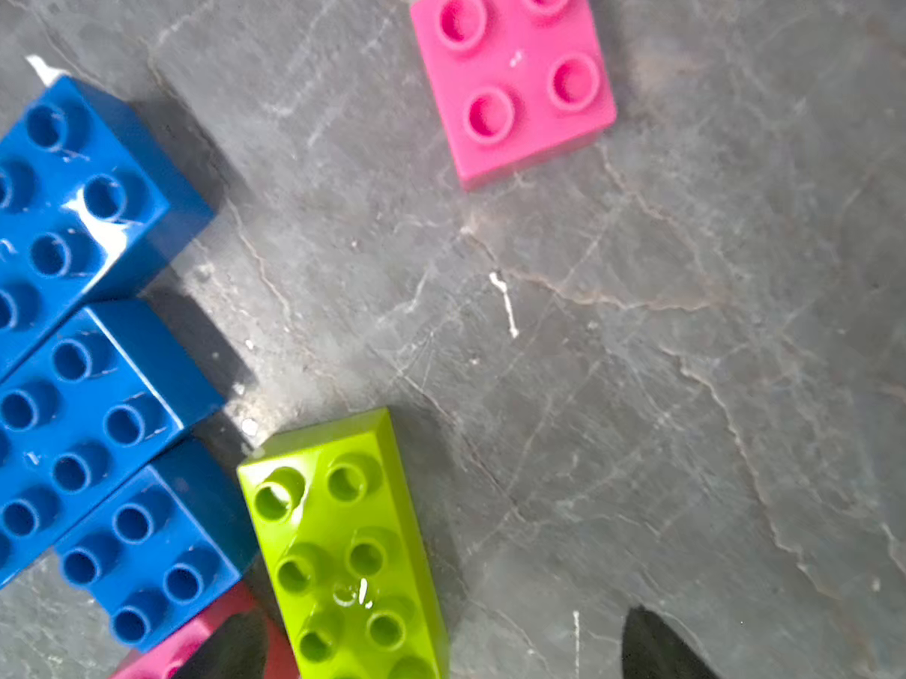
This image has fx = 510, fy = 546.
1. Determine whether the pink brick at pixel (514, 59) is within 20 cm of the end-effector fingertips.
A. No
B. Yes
B
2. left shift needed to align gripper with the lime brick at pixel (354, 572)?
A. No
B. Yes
B
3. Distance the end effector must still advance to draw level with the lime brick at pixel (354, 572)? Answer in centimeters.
1.4 cm
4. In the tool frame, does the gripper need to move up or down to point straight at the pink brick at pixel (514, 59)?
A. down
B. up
B
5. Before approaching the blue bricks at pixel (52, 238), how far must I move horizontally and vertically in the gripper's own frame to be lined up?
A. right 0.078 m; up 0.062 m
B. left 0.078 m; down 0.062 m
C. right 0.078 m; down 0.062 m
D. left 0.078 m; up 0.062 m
D
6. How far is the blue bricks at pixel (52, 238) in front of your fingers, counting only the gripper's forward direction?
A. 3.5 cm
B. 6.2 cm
A
